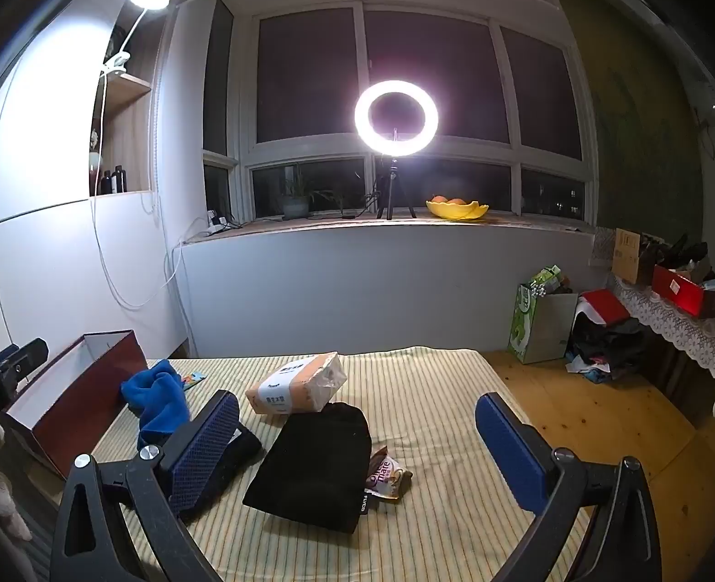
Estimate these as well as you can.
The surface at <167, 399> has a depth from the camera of thirty-three centimetres.
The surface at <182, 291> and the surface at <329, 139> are one hundred five centimetres apart.
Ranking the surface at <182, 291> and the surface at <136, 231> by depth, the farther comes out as the surface at <182, 291>.
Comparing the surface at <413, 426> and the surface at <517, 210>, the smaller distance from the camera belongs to the surface at <413, 426>.
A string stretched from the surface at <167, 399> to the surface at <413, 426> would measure thirty-five centimetres.
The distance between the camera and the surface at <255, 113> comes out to one hundred twenty-seven centimetres.
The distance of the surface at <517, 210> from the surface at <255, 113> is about one hundred sixty-one centimetres.
